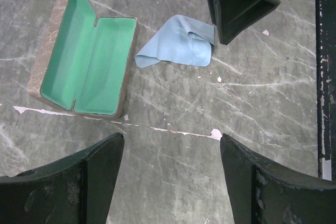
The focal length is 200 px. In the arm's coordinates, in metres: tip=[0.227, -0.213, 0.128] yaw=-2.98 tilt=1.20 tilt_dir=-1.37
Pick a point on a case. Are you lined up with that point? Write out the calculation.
Case: at (89, 60)
Where the gripper would land if lowered vertically: (183, 154)
Offset right in the image ≈ -0.142 m
Offset up in the image ≈ 0.139 m
Image right, in the arm's axes = (cos(yaw), sin(yaw)) = (cos(-2.98), sin(-2.98)) = (-0.987, -0.161)
Image up, in the arm's axes = (-sin(yaw), cos(yaw)) = (0.161, -0.987)
Move = offset right × image right + offset up × image up = -0.142 × (-0.987, -0.161) + 0.139 × (0.161, -0.987) = (0.163, -0.114) m
Target = tip + move = (0.227, -0.213) + (0.163, -0.114) = (0.390, -0.327) m
Length of the move = √(0.163² + (-0.114)²) = 0.199 m
Lined up (within 0.02 m)? 0.199 ≥ 0.02, so no
